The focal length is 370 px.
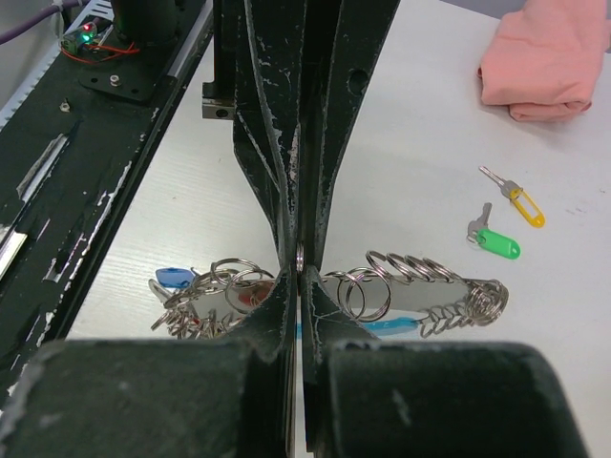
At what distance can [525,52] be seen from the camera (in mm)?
459

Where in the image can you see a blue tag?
[174, 278]

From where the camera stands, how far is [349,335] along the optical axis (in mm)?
81

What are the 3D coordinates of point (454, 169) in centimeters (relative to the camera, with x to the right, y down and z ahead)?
(16.4, -6.7, 40.8)

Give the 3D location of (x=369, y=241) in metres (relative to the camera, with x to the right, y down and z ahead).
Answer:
(0.060, 0.011, 0.348)

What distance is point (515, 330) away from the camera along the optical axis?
33.5cm

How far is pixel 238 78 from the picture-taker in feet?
0.50

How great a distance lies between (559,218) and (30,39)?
0.59 metres

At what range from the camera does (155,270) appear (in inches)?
11.83

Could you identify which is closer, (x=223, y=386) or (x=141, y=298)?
(x=223, y=386)

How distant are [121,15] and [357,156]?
27.2 cm

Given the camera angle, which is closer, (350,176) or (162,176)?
(162,176)

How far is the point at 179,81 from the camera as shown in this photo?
0.39 meters

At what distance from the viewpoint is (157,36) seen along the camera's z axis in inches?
15.24

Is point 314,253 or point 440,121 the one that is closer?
point 314,253

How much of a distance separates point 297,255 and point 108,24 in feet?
1.35

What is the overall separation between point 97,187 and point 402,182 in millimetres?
289

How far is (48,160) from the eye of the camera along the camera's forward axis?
1.054ft
